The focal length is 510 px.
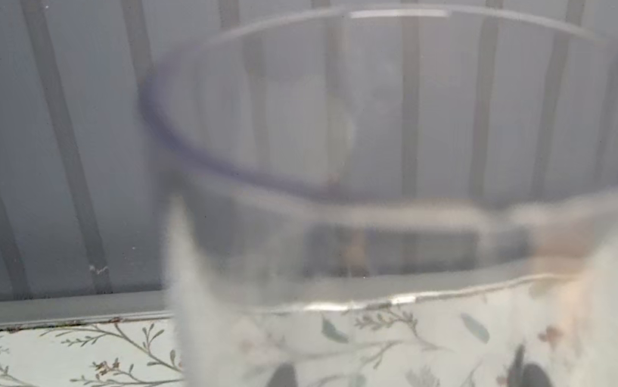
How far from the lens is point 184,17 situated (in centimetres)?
32.1

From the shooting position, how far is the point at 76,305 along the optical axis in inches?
16.47

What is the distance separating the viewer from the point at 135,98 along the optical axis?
352 millimetres

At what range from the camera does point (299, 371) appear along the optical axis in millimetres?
140

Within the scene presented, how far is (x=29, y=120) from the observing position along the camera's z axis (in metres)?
0.364

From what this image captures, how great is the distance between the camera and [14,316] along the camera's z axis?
0.425 meters

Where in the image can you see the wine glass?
(412, 191)

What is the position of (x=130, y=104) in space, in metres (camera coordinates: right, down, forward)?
(-0.113, -0.057, 0.355)

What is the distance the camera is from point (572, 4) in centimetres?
29.8

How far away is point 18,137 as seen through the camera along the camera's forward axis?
14.64 inches
